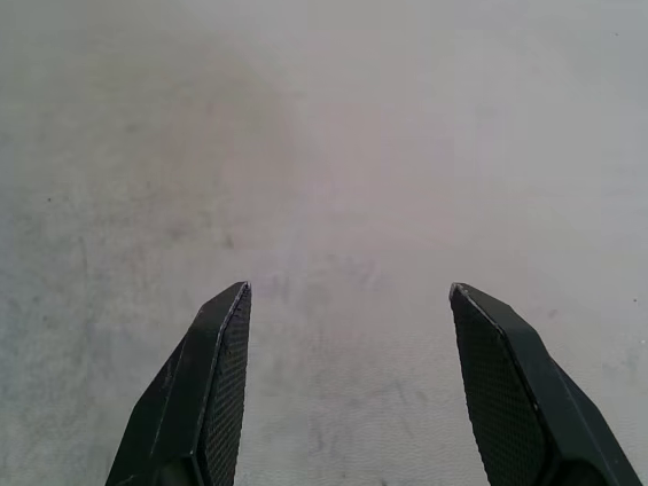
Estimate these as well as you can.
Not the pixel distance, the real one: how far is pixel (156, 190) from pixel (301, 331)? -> approx 88mm
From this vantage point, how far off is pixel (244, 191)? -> I'd estimate 189mm.
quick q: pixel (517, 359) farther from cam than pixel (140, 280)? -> nope
